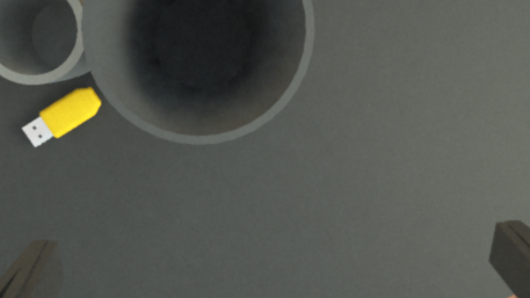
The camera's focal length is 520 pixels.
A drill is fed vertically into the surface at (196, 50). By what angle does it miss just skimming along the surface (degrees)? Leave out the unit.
90
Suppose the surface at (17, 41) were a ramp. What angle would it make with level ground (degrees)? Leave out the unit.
88
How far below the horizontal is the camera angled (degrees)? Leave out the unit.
79
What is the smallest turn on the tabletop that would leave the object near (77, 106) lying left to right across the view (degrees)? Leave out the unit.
31
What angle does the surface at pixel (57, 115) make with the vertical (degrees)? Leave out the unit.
89
